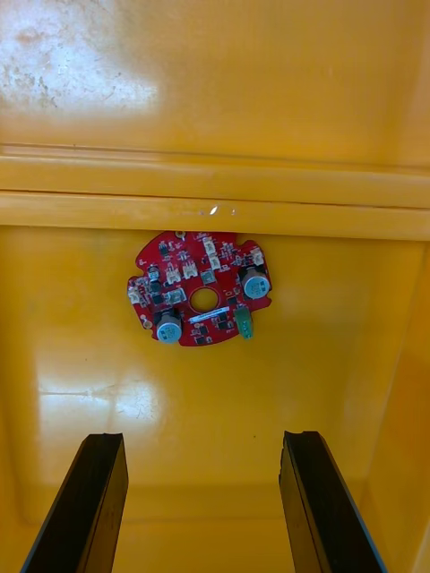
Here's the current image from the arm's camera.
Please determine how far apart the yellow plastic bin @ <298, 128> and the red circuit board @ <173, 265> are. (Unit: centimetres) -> In the real scene, the yellow plastic bin @ <298, 128> and the red circuit board @ <173, 265> are separated by 11.4 cm, point to point.
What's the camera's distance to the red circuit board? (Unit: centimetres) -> Relative to the camera, the red circuit board sits at a depth of 22.1 cm.
